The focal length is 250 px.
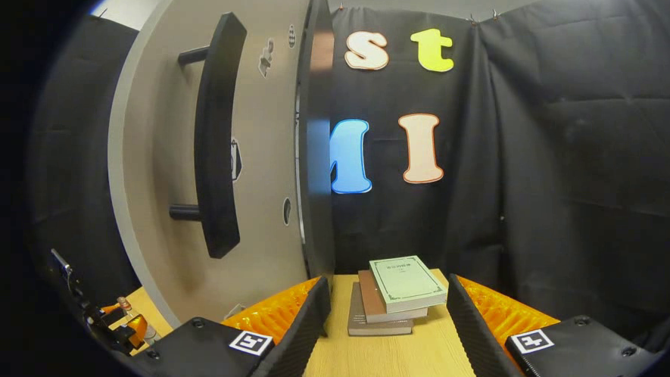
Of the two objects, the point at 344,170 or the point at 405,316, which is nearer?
the point at 405,316

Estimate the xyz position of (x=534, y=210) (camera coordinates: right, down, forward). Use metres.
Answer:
(0.635, 0.091, 0.583)

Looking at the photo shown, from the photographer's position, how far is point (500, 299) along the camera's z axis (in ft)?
0.29

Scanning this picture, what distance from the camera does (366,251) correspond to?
86.3cm

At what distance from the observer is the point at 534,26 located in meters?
0.46

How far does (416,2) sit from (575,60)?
0.78m

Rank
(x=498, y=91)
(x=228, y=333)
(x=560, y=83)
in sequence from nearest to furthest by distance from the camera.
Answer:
(x=228, y=333)
(x=560, y=83)
(x=498, y=91)

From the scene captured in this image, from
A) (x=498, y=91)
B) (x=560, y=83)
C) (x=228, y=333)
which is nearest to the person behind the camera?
(x=228, y=333)

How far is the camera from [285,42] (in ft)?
0.93

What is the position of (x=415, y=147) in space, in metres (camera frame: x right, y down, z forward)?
(0.282, -0.165, 0.816)

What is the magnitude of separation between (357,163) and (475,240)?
57.6cm

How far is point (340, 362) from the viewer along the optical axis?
16.28 inches

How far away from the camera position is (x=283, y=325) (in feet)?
0.30

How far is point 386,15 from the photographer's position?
783mm

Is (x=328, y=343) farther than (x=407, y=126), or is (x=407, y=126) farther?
(x=407, y=126)

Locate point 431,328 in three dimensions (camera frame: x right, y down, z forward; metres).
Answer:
(0.224, 0.416, 0.493)

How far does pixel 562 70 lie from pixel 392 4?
0.80m

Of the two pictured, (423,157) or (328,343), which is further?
(423,157)

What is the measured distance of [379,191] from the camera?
2.736ft

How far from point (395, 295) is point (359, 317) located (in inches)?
4.46

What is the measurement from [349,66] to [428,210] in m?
0.68

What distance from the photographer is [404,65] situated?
0.79 m

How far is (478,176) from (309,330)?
2.914 ft
